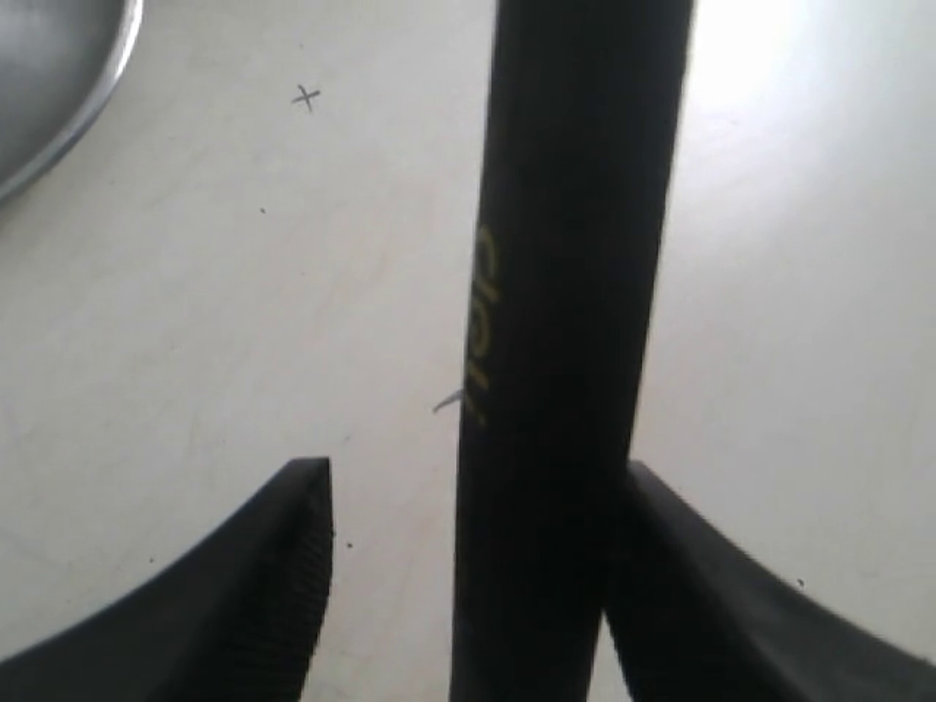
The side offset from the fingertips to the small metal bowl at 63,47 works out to 11.2 cm to the left.
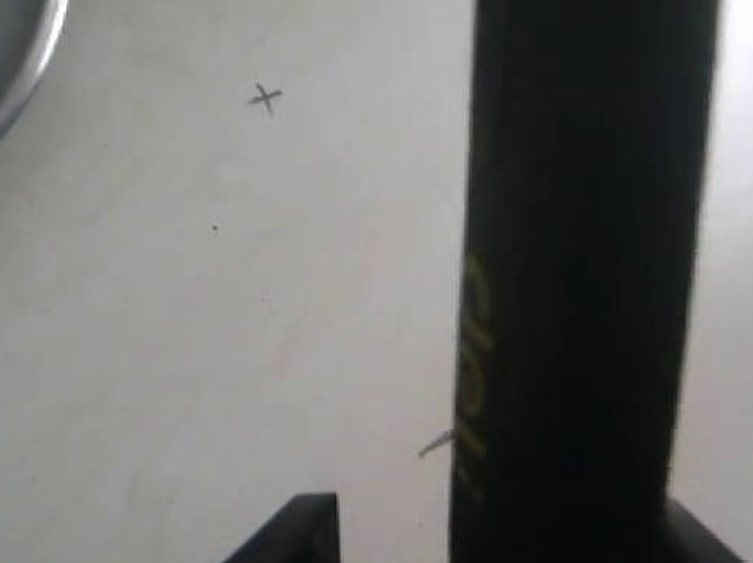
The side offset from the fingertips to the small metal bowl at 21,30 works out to 10.9 cm to the left.
